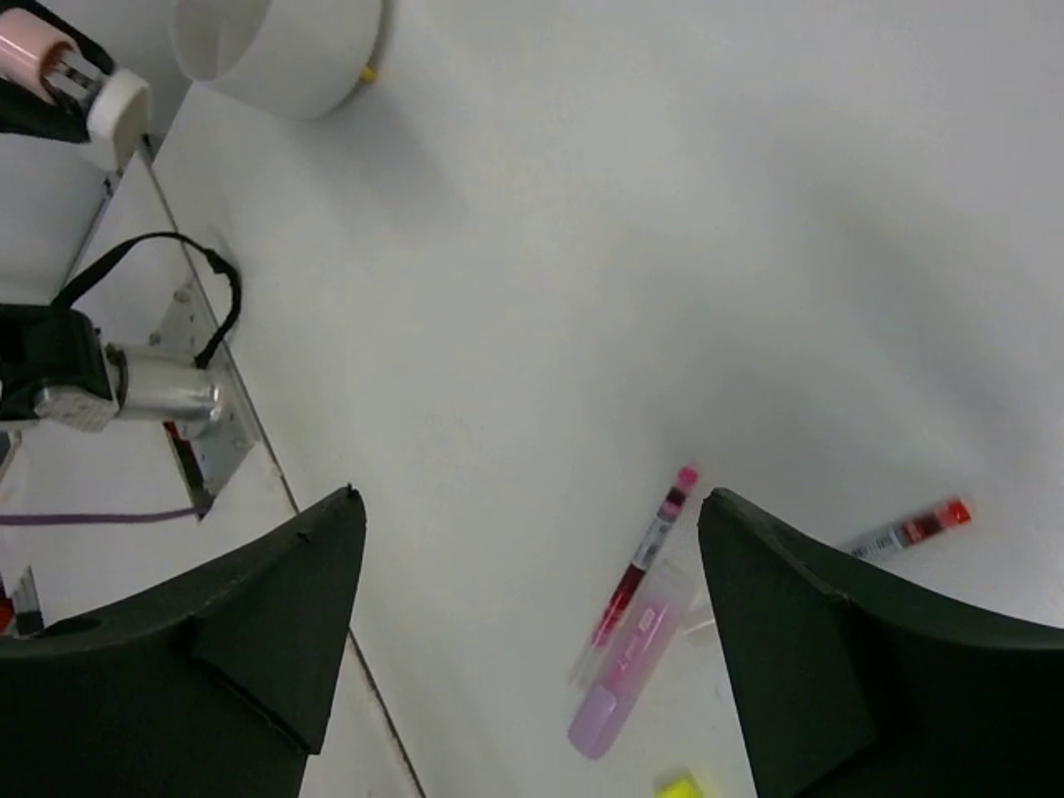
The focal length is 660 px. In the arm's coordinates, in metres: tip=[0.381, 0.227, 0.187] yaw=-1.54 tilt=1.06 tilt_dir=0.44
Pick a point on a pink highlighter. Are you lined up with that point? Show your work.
Pink highlighter: at (662, 599)
Going straight down, the gripper lands at: (779, 473)
Error right in the picture ≈ -0.059 m
Error up in the picture ≈ -0.066 m
Picture right, in the arm's axes = (cos(yaw), sin(yaw)) = (cos(-1.54), sin(-1.54)) = (0.031, -1.000)
Picture up, in the arm's axes = (-sin(yaw), cos(yaw)) = (1.000, 0.031)
Move = error right × picture right + error up × picture up = -0.059 × (0.031, -1.000) + (-0.066) × (1.000, 0.031) = (-0.068, 0.057) m
Goal = tip + move = (0.381, 0.227) + (-0.068, 0.057) = (0.313, 0.284) m
Length of the move = √((-0.068)² + 0.057²) = 0.089 m
Lined up (within 0.02 m)? 0.089 ≥ 0.02, so no
